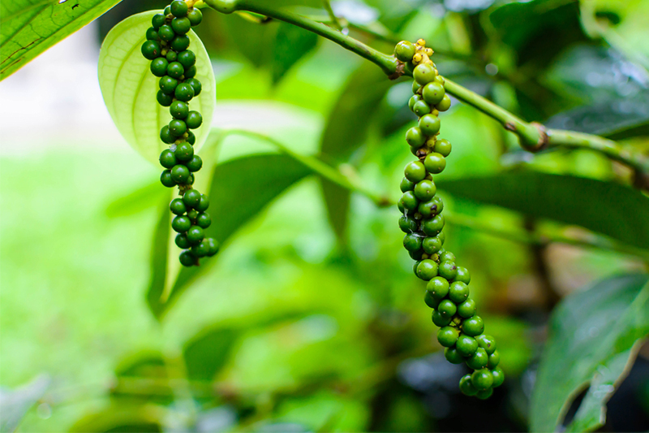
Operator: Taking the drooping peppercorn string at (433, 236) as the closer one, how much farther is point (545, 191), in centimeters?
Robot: 7.7 centimeters
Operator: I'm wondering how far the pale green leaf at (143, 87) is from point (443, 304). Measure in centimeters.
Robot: 10.7 centimeters
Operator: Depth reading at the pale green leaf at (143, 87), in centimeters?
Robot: 19.2 centimeters
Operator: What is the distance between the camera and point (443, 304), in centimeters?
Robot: 15.6 centimeters
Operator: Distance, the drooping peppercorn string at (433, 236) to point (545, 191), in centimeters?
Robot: 9.4 centimeters
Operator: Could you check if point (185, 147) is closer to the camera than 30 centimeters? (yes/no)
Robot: yes
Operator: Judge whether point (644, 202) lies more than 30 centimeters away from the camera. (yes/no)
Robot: no
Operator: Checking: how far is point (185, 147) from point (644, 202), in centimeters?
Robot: 15.1 centimeters
